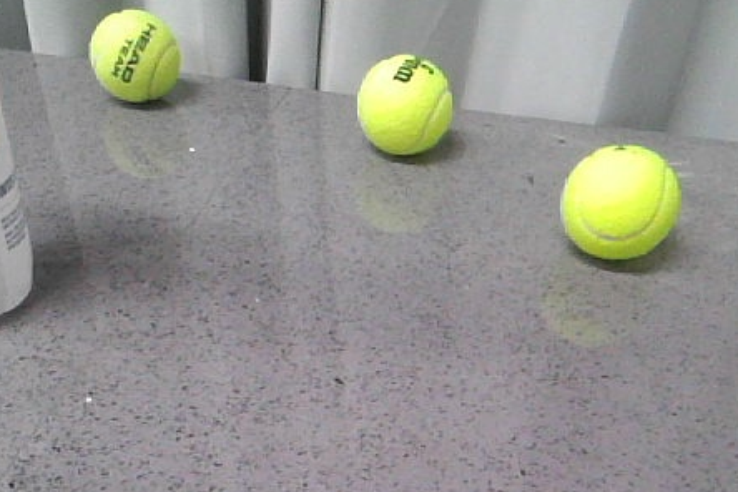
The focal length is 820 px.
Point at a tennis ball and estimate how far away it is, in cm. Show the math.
Pixel: (622, 191)
Edges: (620, 145), (620, 258)
Size in pixels = 258 - 145 = 113 px
Actual size ~ 6.5 cm
Depth = focal length * actual size / size in pixels = 820 * 6.5 / 113 = 47.2 cm
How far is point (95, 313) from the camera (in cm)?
43.2
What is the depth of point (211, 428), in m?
0.371
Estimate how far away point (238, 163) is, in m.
0.577
